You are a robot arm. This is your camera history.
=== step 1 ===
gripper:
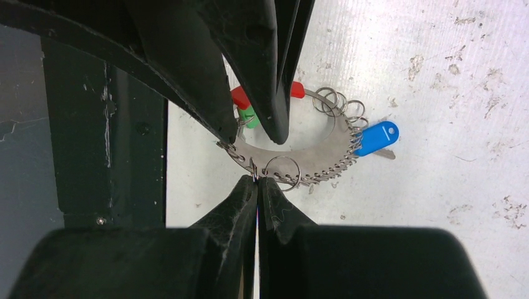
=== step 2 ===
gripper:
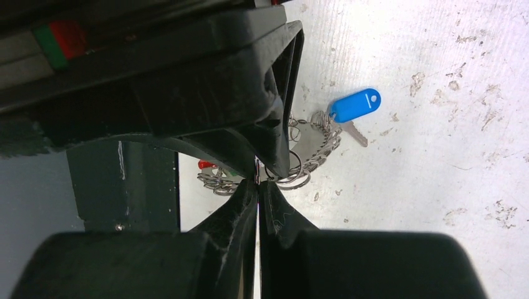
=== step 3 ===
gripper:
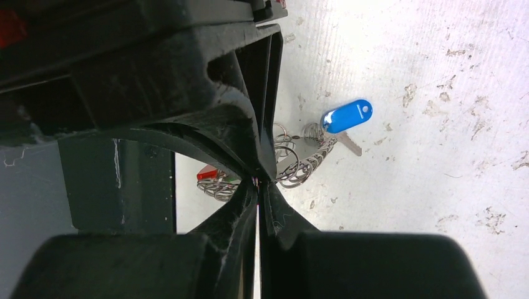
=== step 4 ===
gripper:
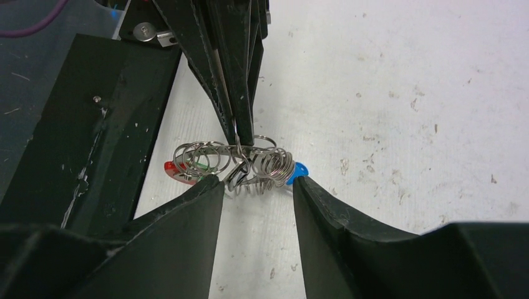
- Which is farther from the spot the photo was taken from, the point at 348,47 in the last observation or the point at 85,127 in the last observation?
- The point at 348,47 in the last observation
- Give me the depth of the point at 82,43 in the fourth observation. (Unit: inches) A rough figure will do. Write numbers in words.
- Fourteen inches
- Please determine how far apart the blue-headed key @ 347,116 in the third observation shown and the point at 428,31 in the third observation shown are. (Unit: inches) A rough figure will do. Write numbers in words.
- Four inches
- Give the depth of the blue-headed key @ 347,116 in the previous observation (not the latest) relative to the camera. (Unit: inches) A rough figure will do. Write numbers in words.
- Ten inches
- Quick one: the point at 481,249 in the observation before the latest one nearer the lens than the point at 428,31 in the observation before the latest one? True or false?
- False
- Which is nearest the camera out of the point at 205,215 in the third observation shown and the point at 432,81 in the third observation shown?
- The point at 432,81 in the third observation shown
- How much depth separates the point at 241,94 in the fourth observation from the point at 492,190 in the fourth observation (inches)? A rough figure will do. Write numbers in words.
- Seven inches
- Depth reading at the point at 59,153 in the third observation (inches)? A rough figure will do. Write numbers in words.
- Twelve inches
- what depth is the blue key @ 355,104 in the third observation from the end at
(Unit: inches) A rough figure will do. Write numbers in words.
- Ten inches
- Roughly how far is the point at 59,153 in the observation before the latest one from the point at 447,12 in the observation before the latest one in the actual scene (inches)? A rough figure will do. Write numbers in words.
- Sixteen inches
